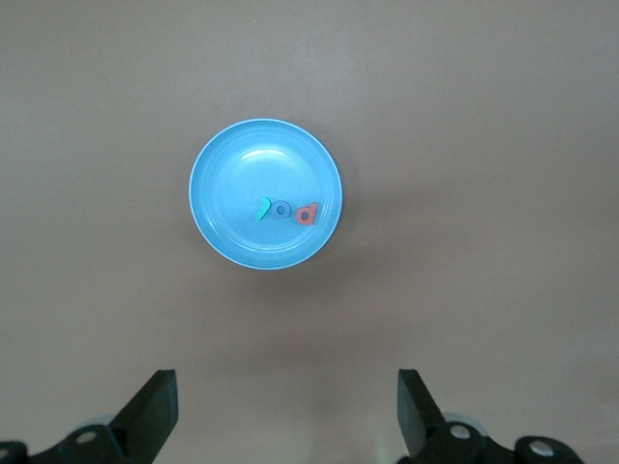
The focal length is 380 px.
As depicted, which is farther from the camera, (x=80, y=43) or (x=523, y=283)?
(x=523, y=283)

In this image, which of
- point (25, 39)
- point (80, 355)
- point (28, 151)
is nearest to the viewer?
point (25, 39)

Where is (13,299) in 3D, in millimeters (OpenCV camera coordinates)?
(-433, 91, 537)

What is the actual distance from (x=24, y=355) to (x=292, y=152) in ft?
1.653

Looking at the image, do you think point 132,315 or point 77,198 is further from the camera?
point 132,315

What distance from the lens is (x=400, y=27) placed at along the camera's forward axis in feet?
1.508

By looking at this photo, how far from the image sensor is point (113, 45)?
0.458 m

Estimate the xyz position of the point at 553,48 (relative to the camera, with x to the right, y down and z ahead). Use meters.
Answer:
(0.305, -0.237, 0.469)

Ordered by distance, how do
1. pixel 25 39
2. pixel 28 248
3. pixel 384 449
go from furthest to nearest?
pixel 384 449
pixel 28 248
pixel 25 39

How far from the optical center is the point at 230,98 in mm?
476

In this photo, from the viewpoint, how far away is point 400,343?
567mm

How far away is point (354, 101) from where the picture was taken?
1.577 feet

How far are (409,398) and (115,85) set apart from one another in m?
0.506

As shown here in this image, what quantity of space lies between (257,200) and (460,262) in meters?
0.301

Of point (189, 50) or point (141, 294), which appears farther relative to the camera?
point (141, 294)

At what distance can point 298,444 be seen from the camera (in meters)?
0.610

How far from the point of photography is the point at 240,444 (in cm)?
60.8

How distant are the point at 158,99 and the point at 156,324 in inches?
12.46

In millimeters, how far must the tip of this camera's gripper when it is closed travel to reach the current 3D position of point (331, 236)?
367

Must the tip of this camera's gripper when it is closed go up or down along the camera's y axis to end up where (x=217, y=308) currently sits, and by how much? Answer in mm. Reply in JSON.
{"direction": "down", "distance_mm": 44}

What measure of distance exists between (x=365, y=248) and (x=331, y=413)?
277mm

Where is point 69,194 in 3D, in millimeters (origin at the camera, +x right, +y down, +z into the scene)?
(-328, -56, 501)

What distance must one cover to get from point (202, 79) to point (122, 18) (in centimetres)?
11.6

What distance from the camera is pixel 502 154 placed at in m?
0.501

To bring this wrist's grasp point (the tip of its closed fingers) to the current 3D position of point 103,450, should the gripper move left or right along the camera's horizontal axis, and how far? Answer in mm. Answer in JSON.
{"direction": "left", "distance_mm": 44}

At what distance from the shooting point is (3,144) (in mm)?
483

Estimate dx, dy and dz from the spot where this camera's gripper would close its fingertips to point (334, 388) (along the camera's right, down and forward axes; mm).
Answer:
(44, 175, 420)
